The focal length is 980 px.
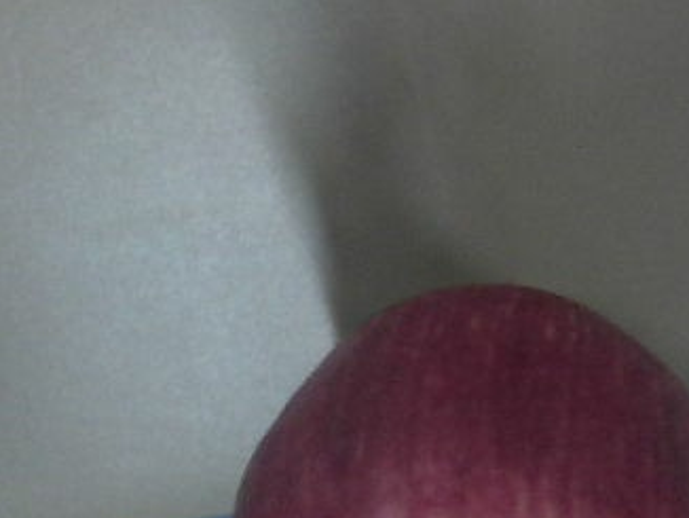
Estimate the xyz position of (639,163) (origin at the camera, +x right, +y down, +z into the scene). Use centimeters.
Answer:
(4.9, -1.6, 16.1)

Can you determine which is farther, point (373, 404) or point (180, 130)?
point (180, 130)

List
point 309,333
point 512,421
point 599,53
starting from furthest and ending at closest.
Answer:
point 309,333 > point 599,53 > point 512,421

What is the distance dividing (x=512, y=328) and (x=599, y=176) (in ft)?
0.14

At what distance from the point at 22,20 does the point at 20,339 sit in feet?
0.20

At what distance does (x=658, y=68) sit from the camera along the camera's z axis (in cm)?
15.3

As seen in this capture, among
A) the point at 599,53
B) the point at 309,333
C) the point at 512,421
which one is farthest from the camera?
the point at 309,333

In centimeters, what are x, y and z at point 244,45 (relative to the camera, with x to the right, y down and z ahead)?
(-1.6, -3.5, 16.0)

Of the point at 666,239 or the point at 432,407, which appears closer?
the point at 432,407

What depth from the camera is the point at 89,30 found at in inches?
6.37

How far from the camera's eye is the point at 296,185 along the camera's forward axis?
0.556 feet

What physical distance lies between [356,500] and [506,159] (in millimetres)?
71

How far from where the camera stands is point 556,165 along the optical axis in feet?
0.53

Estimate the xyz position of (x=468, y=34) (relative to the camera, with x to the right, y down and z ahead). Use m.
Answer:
(0.020, -0.036, 0.155)

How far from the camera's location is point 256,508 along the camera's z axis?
126 mm

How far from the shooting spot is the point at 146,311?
184mm

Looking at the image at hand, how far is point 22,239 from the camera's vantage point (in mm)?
180

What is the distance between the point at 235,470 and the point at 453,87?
88mm

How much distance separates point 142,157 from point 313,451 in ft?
0.23

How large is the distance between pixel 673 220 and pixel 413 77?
0.05m

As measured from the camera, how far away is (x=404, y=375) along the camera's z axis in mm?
126

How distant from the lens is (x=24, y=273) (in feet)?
0.60
